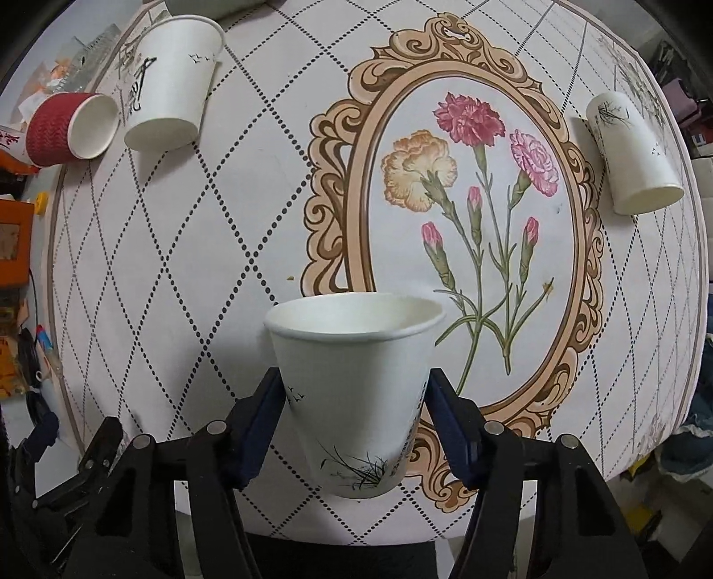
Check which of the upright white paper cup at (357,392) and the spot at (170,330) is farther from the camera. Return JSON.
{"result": "spot at (170,330)"}

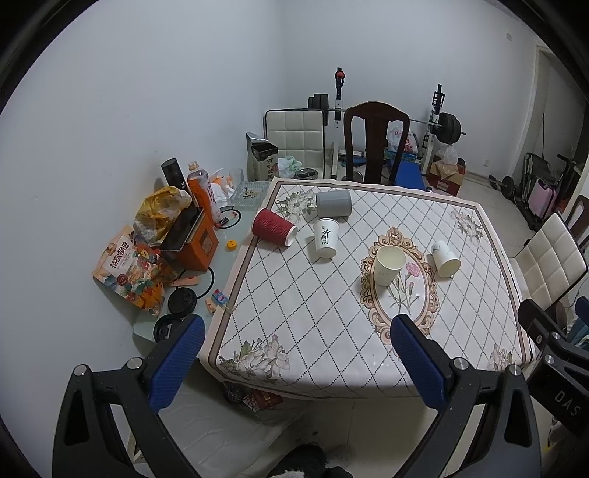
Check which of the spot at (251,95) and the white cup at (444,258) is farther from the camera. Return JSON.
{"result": "spot at (251,95)"}

